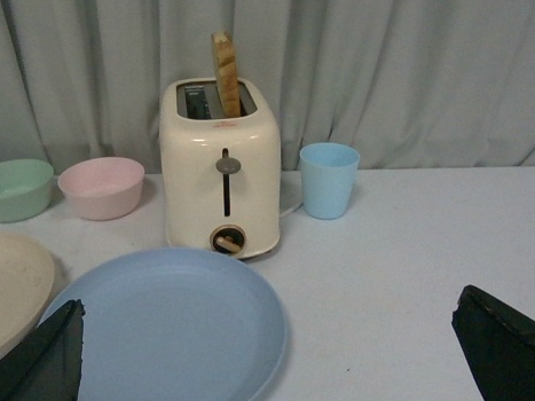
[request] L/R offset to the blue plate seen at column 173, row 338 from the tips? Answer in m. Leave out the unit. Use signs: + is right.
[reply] -0.05
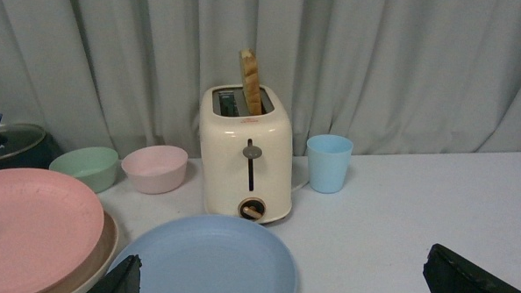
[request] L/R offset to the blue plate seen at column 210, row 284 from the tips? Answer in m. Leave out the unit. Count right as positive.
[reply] -0.05
